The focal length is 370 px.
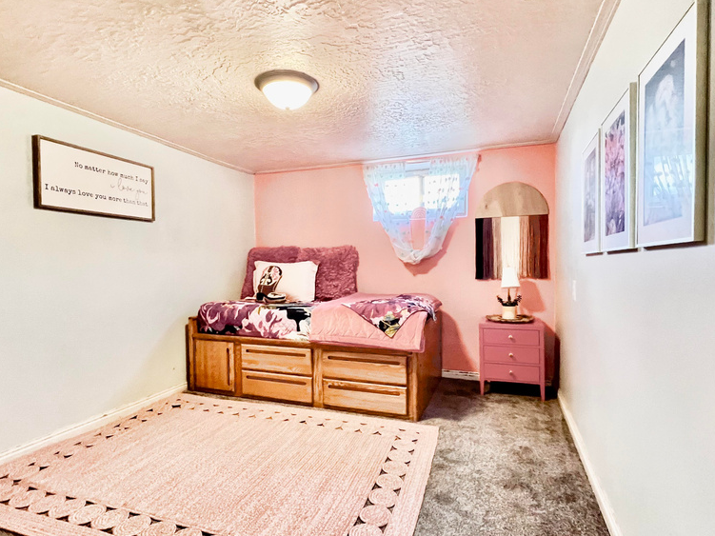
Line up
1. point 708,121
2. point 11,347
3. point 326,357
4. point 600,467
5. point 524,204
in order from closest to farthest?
point 708,121 < point 600,467 < point 11,347 < point 326,357 < point 524,204

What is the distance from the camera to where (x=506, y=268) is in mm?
3223

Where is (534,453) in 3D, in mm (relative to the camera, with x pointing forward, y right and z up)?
(2185, 1039, -1096)

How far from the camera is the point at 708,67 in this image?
0.87m

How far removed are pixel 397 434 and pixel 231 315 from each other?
1694 mm

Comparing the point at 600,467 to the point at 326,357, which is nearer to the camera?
the point at 600,467

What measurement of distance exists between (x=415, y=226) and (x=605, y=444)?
2490 millimetres

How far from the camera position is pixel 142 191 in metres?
2.95

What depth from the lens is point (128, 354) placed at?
9.27ft

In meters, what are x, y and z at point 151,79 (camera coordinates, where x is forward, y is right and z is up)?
(2.15, -1.18, 1.07)

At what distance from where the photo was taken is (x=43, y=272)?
7.57 ft

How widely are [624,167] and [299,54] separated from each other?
155 centimetres

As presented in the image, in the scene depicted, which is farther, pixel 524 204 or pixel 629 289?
pixel 524 204

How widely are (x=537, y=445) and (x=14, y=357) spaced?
317 cm

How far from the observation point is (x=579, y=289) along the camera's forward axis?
7.57ft

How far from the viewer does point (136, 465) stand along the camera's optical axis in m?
2.06

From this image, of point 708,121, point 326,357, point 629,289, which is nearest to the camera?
point 708,121

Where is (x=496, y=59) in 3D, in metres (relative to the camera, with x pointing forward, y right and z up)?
(2.00, 0.73, 1.09)

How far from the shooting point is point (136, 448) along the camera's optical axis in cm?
225

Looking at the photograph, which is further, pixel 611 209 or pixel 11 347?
pixel 11 347

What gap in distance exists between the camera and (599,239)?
175 centimetres

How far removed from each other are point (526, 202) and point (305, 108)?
2181mm

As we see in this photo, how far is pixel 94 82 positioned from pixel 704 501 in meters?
3.12
